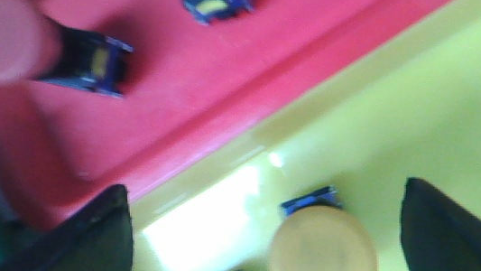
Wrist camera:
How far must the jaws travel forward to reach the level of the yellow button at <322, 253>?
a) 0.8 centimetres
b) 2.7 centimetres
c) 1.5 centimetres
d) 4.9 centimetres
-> b
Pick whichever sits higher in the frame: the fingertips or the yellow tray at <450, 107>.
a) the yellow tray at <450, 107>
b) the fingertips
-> a
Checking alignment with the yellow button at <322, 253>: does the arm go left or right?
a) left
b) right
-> b
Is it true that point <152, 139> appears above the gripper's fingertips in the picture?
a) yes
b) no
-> a
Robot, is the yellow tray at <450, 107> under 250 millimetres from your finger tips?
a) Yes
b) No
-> a
